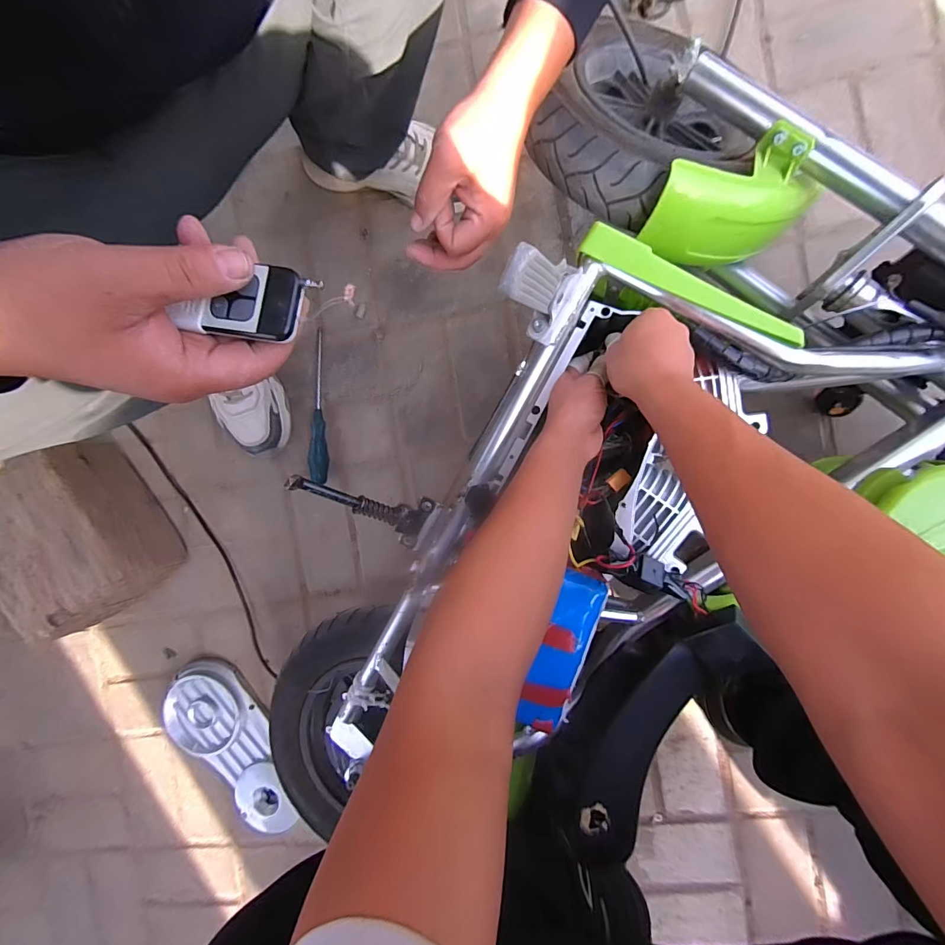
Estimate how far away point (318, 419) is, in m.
0.631
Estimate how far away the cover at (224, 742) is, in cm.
68.2
